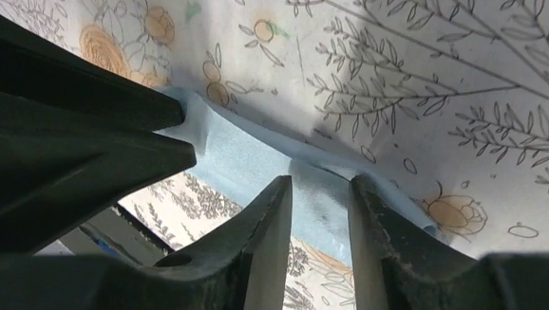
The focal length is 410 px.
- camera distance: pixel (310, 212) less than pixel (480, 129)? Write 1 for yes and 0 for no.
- 0
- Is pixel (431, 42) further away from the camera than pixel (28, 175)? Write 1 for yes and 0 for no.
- 0
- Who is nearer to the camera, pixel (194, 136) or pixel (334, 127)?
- pixel (334, 127)
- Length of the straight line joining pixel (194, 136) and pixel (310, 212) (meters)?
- about 0.061 meters
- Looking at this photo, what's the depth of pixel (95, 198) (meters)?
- about 0.156 meters
